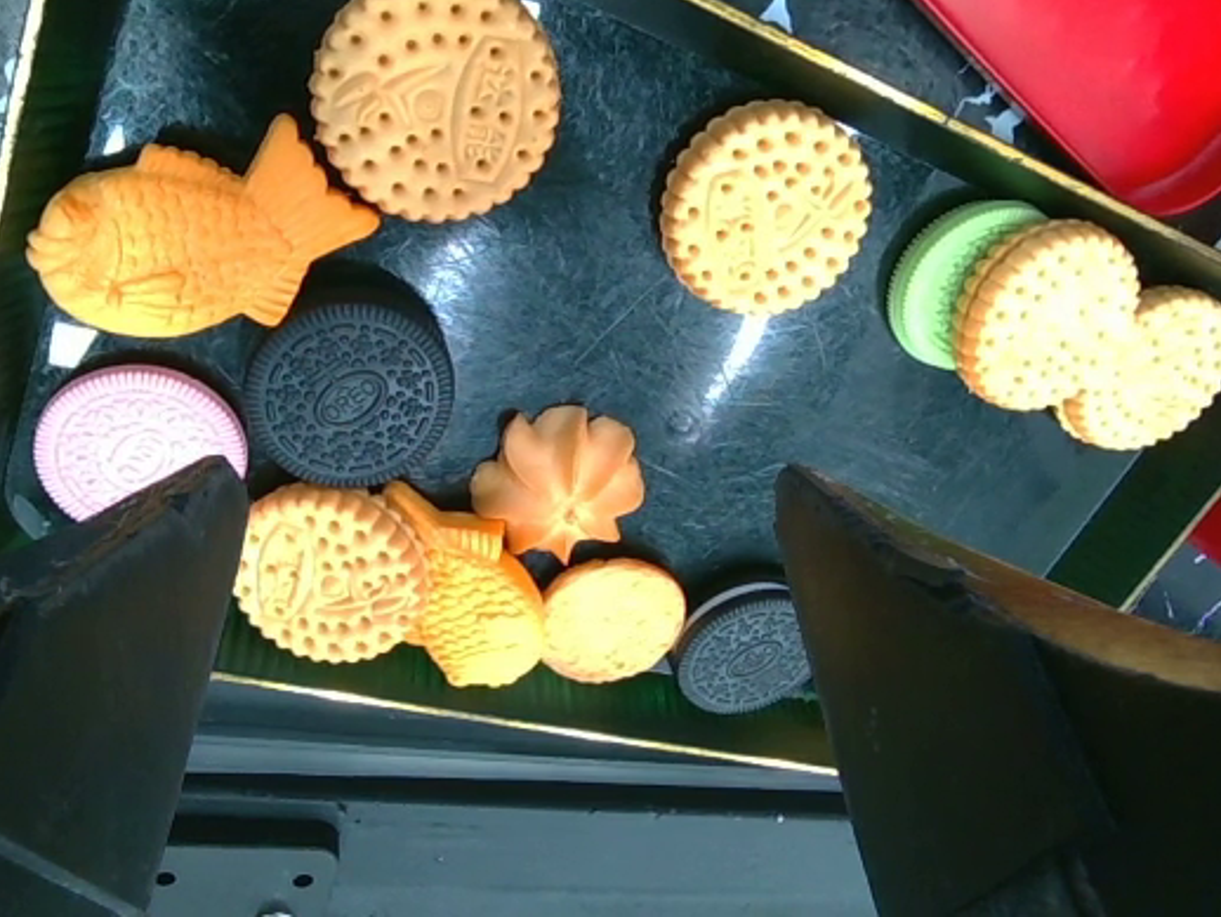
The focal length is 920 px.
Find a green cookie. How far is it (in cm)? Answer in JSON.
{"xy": [939, 258], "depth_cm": 21.6}
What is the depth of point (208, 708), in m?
0.264
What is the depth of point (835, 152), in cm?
19.6
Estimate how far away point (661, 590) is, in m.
0.248
